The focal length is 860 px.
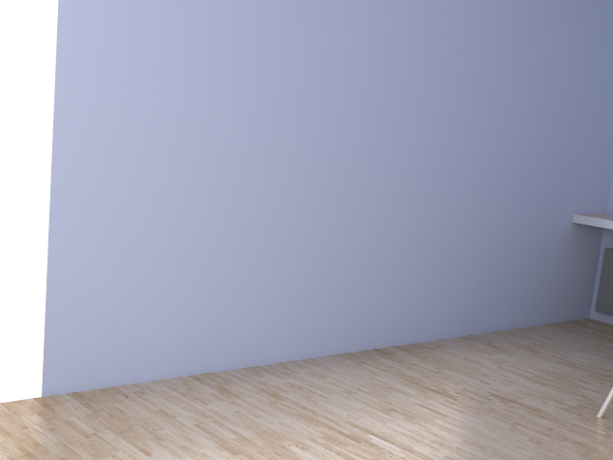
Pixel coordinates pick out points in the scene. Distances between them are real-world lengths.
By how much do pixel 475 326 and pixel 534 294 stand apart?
0.68m

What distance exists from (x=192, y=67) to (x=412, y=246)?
191 centimetres

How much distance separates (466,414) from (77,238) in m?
2.04

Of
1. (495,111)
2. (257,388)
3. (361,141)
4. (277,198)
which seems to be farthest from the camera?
(495,111)

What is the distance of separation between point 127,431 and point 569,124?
4.06 m

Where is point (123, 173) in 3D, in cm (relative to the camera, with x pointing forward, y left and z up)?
(396, 84, 26)

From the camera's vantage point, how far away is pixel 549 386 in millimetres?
4803

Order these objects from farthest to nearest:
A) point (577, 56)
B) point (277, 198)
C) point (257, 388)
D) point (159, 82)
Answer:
point (577, 56), point (277, 198), point (257, 388), point (159, 82)

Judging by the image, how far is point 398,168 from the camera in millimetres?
5126

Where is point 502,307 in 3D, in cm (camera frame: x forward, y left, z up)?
(604, -138, -55)

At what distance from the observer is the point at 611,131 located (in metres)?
6.57

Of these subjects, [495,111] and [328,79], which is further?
[495,111]

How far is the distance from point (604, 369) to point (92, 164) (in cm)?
337

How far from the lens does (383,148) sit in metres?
5.02

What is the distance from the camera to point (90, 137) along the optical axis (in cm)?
383

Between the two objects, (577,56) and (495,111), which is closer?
(495,111)

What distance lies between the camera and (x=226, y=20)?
4185 mm

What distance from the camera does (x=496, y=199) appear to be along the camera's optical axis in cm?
579

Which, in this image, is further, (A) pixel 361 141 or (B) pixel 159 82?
(A) pixel 361 141

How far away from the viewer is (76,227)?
385cm

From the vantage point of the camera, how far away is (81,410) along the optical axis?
3751mm

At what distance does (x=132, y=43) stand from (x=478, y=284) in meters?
3.00

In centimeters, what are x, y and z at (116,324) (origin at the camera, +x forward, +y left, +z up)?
(406, 90, -45)
